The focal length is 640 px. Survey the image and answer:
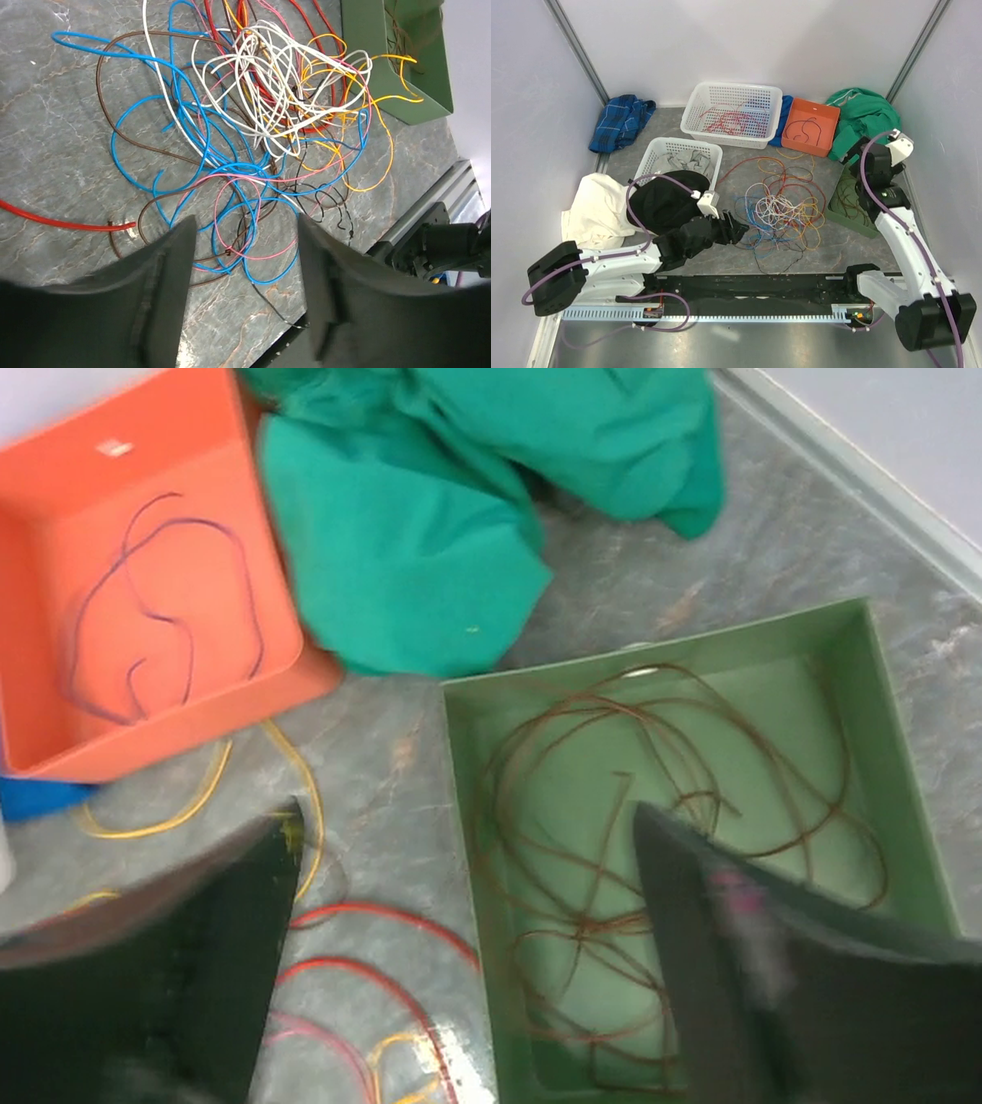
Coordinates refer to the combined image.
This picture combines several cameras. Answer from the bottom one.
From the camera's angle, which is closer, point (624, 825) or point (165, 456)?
point (624, 825)

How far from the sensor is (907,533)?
0.32 meters

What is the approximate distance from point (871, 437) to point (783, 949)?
14.42 inches

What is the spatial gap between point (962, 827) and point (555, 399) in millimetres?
262

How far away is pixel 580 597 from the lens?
1.149 ft

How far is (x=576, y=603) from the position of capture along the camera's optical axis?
1.149 feet

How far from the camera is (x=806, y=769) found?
306 mm

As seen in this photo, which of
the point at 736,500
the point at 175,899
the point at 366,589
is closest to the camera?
the point at 175,899

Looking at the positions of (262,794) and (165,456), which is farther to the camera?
(165,456)

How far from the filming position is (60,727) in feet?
1.24

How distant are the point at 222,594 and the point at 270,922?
33.0 cm

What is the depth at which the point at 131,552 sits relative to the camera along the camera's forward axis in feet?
1.35

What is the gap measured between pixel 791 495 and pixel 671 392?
0.310 ft

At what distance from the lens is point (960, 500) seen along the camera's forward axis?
0.32 meters

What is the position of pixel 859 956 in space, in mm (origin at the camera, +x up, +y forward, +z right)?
(-22, 63, 37)

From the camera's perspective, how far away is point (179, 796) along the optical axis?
381 millimetres

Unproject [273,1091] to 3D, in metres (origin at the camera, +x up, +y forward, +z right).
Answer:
(-0.189, 0.334, -0.115)
